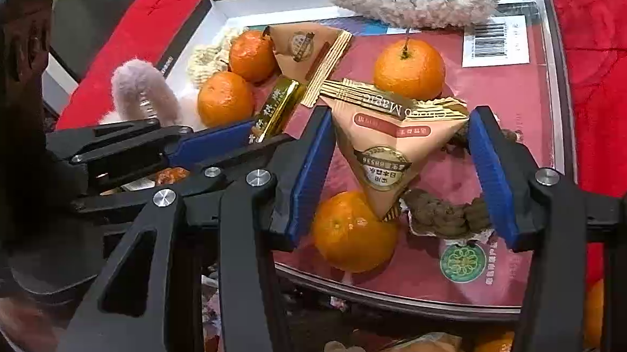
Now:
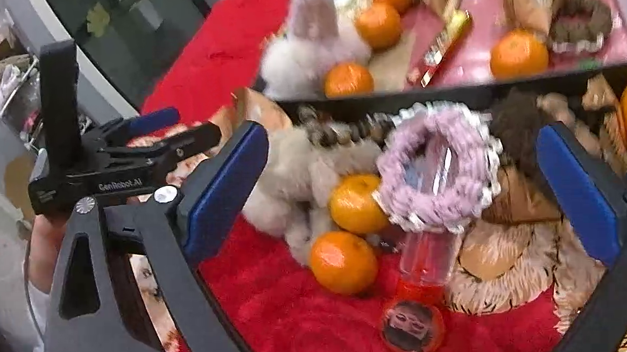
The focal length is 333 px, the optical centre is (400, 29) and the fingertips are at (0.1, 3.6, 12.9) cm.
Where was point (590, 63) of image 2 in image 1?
[468, 262]
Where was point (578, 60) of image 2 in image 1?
[449, 255]
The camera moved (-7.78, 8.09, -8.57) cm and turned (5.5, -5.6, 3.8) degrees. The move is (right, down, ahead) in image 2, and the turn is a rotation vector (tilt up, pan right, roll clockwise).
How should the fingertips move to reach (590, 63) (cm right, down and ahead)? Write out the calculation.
Match in image 1: (468, 262)
Lens distortion: too large to triangulate
Estimated depth ≈ 19.3 cm
Right of the camera ≈ 12.5 cm
Down from the camera ≈ 2.2 cm
From the fingertips = (right, down, depth) − fingertips = (12.5, 2.2, 19.3) − (0.1, 3.6, 12.9) = (12.4, -1.4, 6.4) cm
Between the fingers? no
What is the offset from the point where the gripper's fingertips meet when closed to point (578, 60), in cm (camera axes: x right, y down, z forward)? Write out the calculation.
Match in image 1: (449, 255)
Lens distortion: too large to triangulate
Estimated depth ≈ 19.8 cm
Right of the camera ≈ 11.8 cm
Down from the camera ≈ 2.1 cm
From the fingertips = (right, down, depth) − fingertips = (11.8, 2.1, 19.8) − (0.1, 3.6, 12.9) = (11.7, -1.5, 6.9) cm
Between the fingers? no
